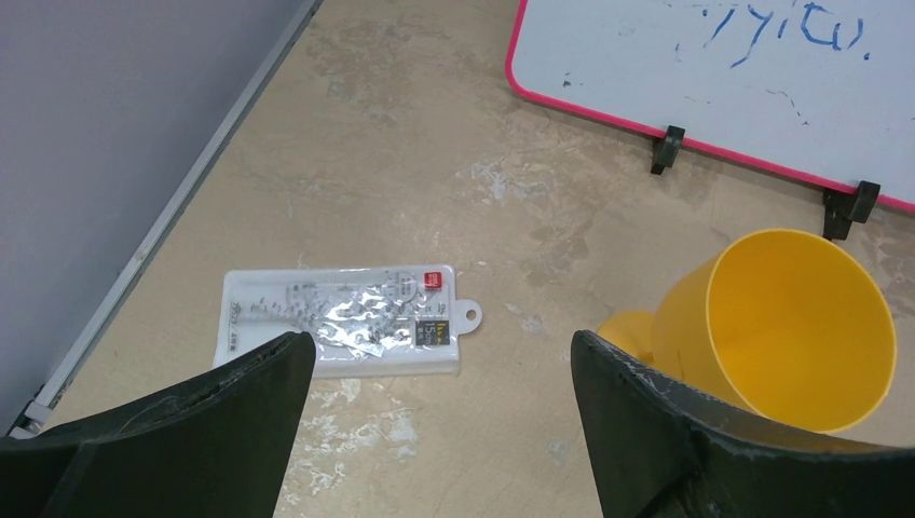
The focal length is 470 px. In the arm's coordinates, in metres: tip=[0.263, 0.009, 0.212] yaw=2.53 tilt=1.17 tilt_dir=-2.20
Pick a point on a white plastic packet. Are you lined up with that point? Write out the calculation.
White plastic packet: at (382, 315)
Spot straight below the gripper: (441, 389)
Error right in the image: about -0.045 m
Error up in the image: about 0.053 m
Image right, in the arm's axes = (cos(yaw), sin(yaw)) = (cos(2.53), sin(2.53)) = (-0.819, 0.574)
Image up, in the arm's axes = (-sin(yaw), cos(yaw)) = (-0.574, -0.819)
Move = error right * image right + error up * image up = -0.045 * (-0.819, 0.574) + 0.053 * (-0.574, -0.819) = (0.006, -0.069) m
Goal = tip + move = (0.263, 0.009) + (0.006, -0.069) = (0.269, -0.060) m
Length of the move = sqrt(0.006^2 + (-0.069)^2) = 0.069 m
Lined up (within 0.02 m)? 0.069 >= 0.02, so no
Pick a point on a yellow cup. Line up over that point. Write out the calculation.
Yellow cup: at (770, 331)
Spot straight below the gripper: (441, 389)
Error right in the image: about 0.179 m
Error up in the image: about 0.024 m
Image right, in the arm's axes = (cos(yaw), sin(yaw)) = (cos(2.53), sin(2.53)) = (-0.819, 0.574)
Image up, in the arm's axes = (-sin(yaw), cos(yaw)) = (-0.574, -0.819)
Move = error right * image right + error up * image up = 0.179 * (-0.819, 0.574) + 0.024 * (-0.574, -0.819) = (-0.160, 0.083) m
Goal = tip + move = (0.263, 0.009) + (-0.160, 0.083) = (0.103, 0.092) m
Length of the move = sqrt((-0.160)^2 + 0.083^2) = 0.180 m
Lined up already (within 0.02 m)? 0.180 >= 0.02, so no
